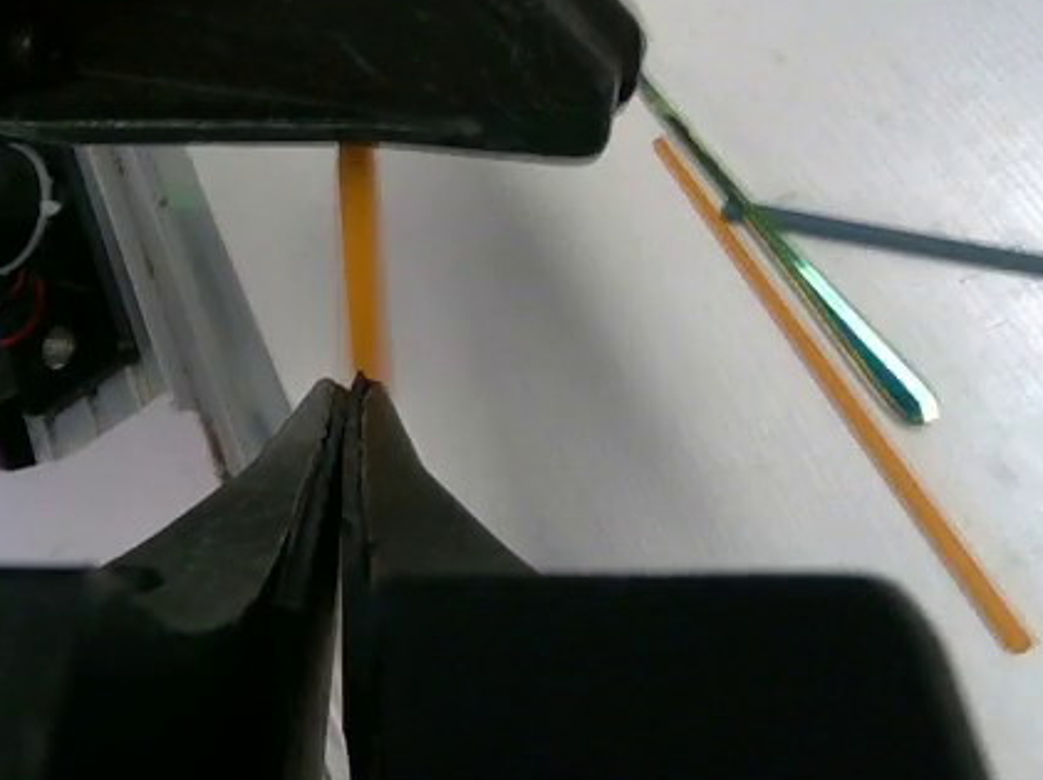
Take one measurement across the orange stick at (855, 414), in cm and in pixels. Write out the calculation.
Physical size ≈ 18.8 cm
Opposite edges: (660, 142), (1024, 649)
Size in the image = √((1024 − 660)² + (649 − 142)²) = 624 px
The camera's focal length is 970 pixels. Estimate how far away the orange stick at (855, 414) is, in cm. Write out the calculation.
Depth = focal length × physical size ÷ size in the image = 970 × 18.8 ÷ 624 = 29.2 cm
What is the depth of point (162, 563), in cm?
7.8
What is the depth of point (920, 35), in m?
0.305
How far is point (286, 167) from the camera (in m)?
0.426
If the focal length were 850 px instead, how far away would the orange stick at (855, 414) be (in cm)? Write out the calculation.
Depth = focal length × physical size ÷ size in the image = 850 × 18.8 ÷ 624 = 25.6 cm
